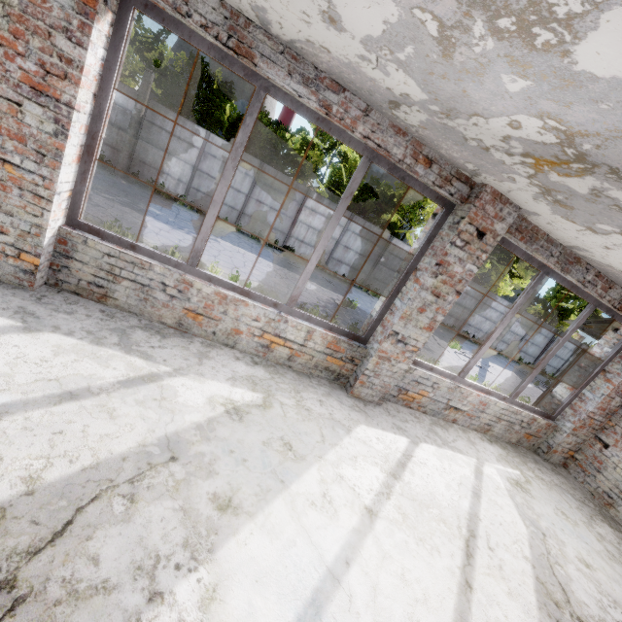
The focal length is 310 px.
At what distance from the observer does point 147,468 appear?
2197 millimetres

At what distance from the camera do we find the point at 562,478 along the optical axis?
18.5 ft

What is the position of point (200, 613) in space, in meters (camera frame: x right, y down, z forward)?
(-0.59, 1.62, 1.67)

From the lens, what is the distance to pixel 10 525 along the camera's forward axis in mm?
1607

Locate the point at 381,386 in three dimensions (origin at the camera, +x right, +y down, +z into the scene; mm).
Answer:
(1027, 1097, 4531)

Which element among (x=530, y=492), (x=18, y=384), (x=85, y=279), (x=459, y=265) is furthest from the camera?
(x=530, y=492)

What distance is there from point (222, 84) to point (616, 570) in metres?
24.0

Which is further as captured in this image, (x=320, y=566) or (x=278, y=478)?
(x=278, y=478)

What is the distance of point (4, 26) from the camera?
93.9 inches

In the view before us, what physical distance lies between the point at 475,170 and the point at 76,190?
4189mm

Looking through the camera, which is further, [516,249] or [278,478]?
[516,249]

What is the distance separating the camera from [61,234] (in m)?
3.21

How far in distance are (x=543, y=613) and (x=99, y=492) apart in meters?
3.83

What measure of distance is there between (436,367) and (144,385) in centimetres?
414

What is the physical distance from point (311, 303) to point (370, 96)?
9.05 metres

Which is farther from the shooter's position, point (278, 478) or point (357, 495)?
point (357, 495)

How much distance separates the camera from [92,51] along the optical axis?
2.58 metres

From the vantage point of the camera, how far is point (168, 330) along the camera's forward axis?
3.75m

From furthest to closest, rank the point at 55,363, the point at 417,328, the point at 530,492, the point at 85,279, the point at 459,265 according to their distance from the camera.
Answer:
1. the point at 530,492
2. the point at 417,328
3. the point at 459,265
4. the point at 85,279
5. the point at 55,363

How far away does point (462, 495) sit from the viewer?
3734 millimetres

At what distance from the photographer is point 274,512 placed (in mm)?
2375

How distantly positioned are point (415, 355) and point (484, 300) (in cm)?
2123

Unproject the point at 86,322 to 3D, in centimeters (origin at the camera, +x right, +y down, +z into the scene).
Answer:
(-230, 11, 320)
